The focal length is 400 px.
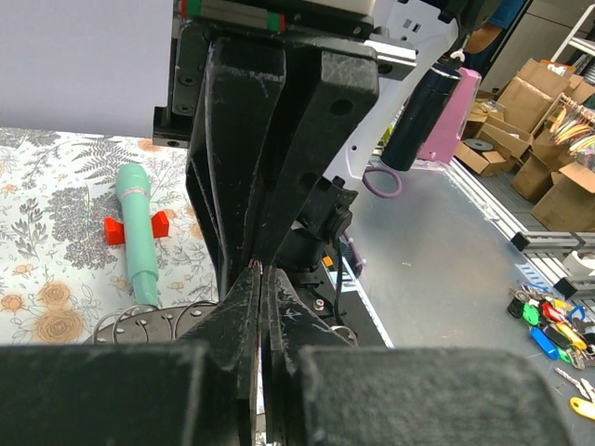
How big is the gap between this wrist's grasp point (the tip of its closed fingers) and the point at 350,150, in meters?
0.30

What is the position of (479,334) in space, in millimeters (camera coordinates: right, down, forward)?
(248, 153, 559)

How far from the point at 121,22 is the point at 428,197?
0.62 m

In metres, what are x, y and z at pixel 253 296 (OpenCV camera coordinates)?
(-0.012, 0.020, 0.108)

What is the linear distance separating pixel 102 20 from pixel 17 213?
30.3cm

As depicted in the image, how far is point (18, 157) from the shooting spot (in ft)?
1.77

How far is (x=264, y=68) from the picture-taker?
0.367ft

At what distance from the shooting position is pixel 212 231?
0.626 ft

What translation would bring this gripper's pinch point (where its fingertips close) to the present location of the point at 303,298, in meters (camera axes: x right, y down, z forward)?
(0.019, 0.074, 0.351)

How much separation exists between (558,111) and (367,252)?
11.401 feet

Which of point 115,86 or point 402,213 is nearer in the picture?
point 115,86

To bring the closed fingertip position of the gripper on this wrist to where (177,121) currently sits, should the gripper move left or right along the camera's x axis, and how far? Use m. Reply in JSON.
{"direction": "left", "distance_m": 0.045}

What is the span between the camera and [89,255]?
45.6 cm

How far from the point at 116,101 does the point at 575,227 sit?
113.46 inches

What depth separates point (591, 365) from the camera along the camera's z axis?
1.902ft

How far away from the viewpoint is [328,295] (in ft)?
1.69

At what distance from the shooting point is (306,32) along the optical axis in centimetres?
11.9

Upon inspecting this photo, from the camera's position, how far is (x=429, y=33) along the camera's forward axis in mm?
397

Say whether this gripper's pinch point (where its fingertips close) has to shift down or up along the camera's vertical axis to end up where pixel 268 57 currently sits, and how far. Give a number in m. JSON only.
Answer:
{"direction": "up", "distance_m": 0.067}

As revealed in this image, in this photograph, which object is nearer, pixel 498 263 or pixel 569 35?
pixel 498 263

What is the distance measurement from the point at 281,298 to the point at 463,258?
645mm

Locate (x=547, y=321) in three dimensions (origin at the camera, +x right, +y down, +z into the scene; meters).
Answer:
(0.368, 0.147, 0.609)

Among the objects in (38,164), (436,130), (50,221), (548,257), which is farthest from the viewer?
(436,130)

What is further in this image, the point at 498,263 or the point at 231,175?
the point at 498,263

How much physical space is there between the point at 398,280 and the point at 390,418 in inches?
22.92

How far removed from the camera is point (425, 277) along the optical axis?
2.020 feet

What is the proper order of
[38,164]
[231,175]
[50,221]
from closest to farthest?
[231,175], [50,221], [38,164]
